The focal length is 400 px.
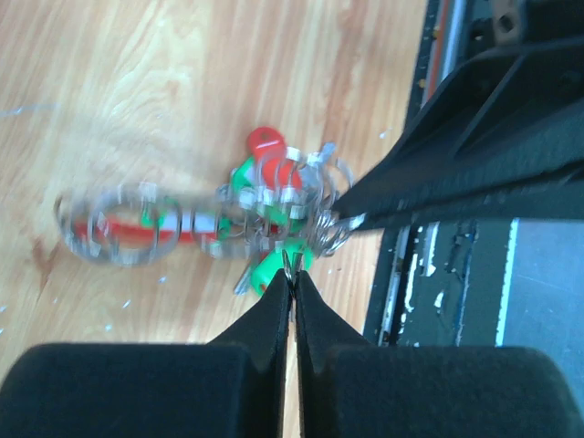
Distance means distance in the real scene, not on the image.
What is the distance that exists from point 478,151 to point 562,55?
0.040m

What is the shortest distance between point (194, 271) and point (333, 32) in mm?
191

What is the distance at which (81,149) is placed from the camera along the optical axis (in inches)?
7.75

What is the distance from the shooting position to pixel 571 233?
1.418 feet

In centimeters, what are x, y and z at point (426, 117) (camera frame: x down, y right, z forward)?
(-3.6, 4.7, 13.9)

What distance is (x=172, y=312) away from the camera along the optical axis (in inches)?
8.47

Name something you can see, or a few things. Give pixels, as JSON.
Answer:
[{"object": "keyring", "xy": [326, 224]}, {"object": "keys", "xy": [270, 187]}]

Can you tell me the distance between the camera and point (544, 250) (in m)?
0.403

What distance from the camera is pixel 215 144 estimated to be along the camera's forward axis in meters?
0.232

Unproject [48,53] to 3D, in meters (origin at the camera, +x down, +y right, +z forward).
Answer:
(-0.081, -0.119, 0.191)

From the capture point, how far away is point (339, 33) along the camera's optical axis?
28.2 centimetres

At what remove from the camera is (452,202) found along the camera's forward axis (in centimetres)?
11.4

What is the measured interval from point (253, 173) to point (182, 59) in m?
0.076

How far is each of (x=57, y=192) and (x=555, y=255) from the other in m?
0.456

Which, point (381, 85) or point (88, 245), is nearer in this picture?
point (88, 245)

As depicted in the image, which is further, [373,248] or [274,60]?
[373,248]

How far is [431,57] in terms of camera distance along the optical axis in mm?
356

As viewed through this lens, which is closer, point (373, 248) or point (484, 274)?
point (373, 248)
